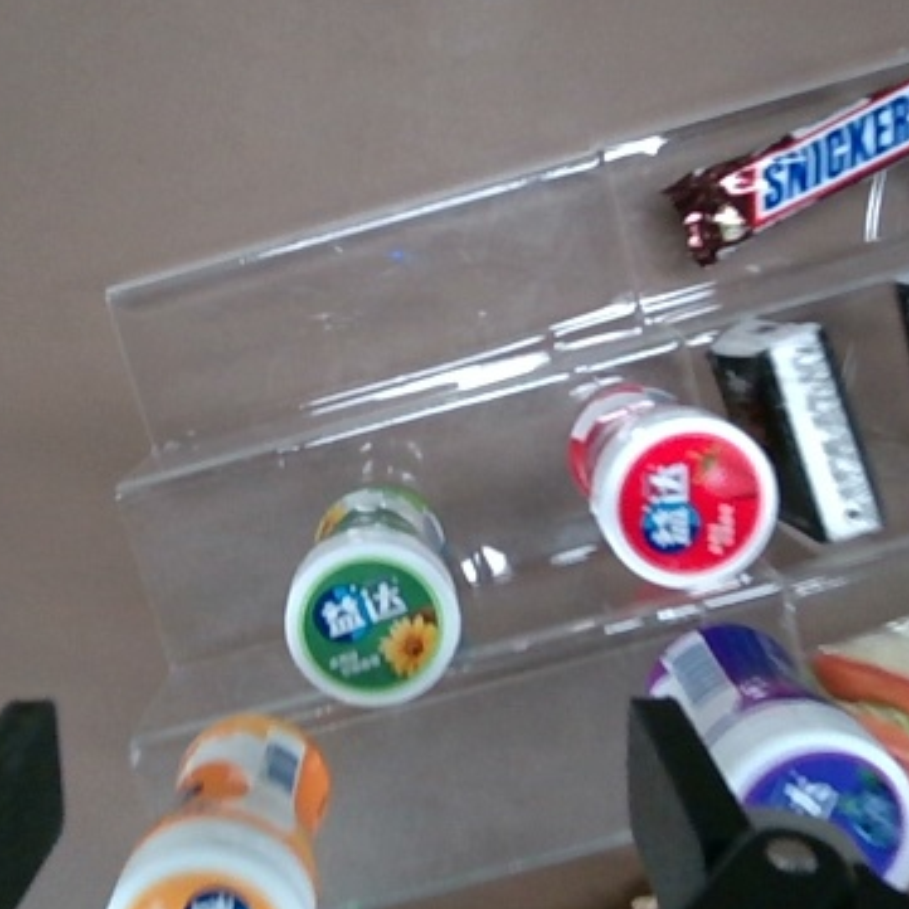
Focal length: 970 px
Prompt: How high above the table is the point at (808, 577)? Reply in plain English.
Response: Its height is 13.9 centimetres.

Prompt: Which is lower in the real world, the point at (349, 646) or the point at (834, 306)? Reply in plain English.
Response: The point at (834, 306) is lower.

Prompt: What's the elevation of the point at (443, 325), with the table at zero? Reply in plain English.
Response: Its height is 0.0 centimetres.

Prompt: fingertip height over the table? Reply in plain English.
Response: The drop is 31.2 centimetres.

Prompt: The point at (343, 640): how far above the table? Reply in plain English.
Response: It's 16.5 centimetres up.

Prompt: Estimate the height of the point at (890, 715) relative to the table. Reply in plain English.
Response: It's 18.1 centimetres up.

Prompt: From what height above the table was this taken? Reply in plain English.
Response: The camera is at 46.1 centimetres.

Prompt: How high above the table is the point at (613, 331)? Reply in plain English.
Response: Its height is 0.0 centimetres.

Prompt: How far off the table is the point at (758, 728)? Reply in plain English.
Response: It's 21.8 centimetres up.

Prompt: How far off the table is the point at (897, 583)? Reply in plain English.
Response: It's 13.9 centimetres up.

